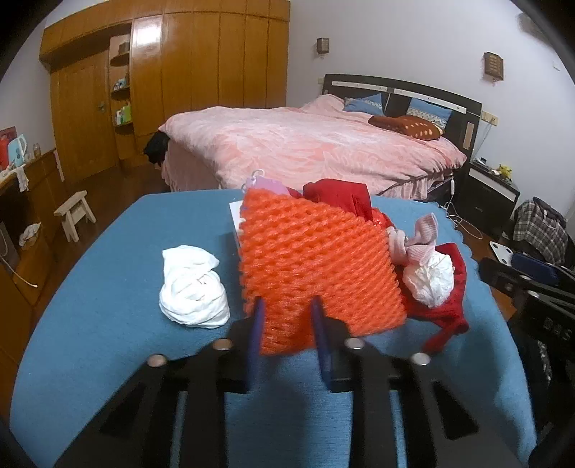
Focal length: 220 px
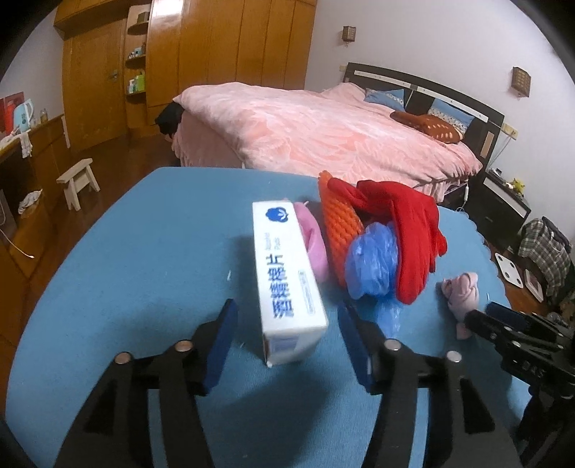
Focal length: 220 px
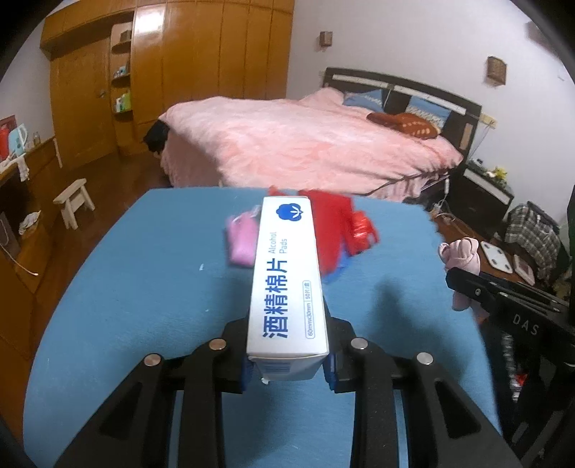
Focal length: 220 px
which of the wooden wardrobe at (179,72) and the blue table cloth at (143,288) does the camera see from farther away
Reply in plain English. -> Probably the wooden wardrobe.
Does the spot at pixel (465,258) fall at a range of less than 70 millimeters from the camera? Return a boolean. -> False
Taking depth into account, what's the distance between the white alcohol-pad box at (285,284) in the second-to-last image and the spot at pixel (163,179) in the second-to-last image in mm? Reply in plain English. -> ~288 millimeters
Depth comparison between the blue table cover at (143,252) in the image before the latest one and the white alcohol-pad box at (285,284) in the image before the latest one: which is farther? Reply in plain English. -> The blue table cover.
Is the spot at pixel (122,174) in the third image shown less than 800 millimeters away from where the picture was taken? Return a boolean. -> False
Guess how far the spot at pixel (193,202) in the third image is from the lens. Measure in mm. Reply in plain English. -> Depth: 363 millimeters.
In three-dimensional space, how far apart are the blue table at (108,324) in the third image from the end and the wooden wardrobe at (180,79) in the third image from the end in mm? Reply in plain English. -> Roughly 2980 millimeters.
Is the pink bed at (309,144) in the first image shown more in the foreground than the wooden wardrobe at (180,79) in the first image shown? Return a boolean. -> True
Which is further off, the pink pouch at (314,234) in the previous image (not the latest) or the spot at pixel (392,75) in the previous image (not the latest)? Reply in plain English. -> The farther one is the spot at pixel (392,75) in the previous image (not the latest).
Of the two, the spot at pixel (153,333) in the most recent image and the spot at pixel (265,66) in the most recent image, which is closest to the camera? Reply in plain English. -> The spot at pixel (153,333) in the most recent image is closest.
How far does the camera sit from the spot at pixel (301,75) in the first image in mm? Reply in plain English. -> The depth is 2523 millimeters.
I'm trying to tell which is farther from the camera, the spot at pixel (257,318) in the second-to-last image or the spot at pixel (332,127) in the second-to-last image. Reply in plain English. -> The spot at pixel (332,127) in the second-to-last image is more distant.
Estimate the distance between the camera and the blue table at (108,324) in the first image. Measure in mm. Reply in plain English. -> About 150 millimeters.
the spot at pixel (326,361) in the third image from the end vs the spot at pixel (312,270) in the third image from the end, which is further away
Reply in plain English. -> The spot at pixel (312,270) in the third image from the end, by depth.
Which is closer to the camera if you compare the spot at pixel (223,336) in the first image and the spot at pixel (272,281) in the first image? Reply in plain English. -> The spot at pixel (272,281) in the first image is closest.
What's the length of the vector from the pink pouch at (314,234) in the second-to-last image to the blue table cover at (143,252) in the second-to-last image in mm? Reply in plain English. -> That's roughly 165 millimeters.
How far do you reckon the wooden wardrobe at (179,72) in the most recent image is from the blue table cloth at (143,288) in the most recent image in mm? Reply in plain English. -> 2945 millimeters or so.
